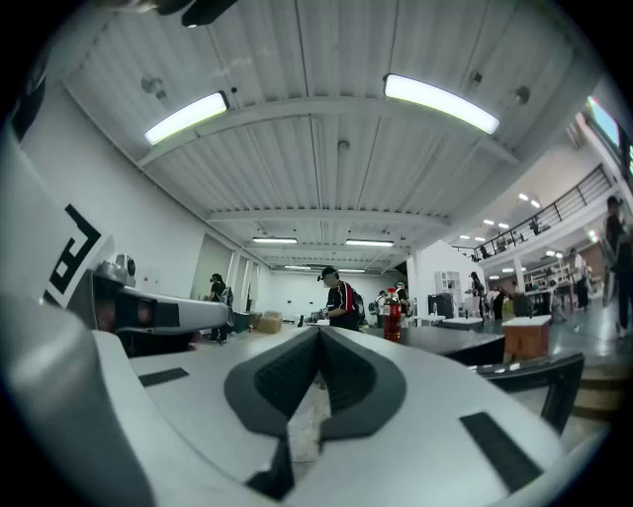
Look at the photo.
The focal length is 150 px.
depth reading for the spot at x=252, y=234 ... 4.05 metres
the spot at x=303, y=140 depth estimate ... 1.50 metres
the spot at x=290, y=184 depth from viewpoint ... 2.24 metres
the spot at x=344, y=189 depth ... 2.29 metres
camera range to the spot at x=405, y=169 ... 1.77 metres
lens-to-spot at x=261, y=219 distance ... 2.88 metres
